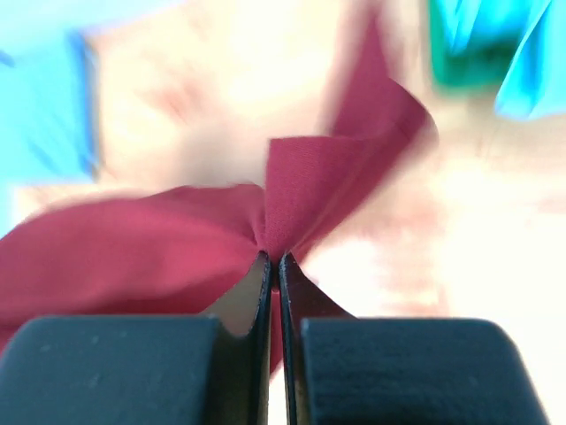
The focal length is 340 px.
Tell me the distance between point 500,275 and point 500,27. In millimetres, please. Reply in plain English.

Roughly 219 millimetres in a straight line.

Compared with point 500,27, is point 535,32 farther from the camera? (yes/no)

no

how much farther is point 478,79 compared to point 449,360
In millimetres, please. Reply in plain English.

Looks like 246 millimetres.

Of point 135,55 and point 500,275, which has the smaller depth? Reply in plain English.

Going with point 500,275.

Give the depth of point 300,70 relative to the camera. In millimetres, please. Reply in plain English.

It's 397 millimetres away.

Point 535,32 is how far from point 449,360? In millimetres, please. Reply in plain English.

roughly 282 millimetres

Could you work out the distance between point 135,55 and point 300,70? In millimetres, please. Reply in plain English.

I'd say 270 millimetres.

